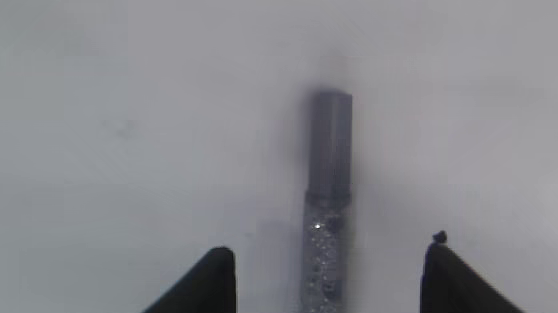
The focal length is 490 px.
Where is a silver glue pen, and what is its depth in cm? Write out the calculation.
Position in the image: (326, 268)
Opposite edges: (302, 248), (347, 251)
Size in pixels = √((347 - 302)² + (251 - 248)²) = 45 px
Physical size ≈ 1.3 cm
Distance from the camera = focal length · physical size / size in pixels = 490 · 1.3 / 45 = 14.2 cm
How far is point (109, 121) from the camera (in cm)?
14.1
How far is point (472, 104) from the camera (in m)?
0.142
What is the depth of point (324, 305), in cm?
14.1
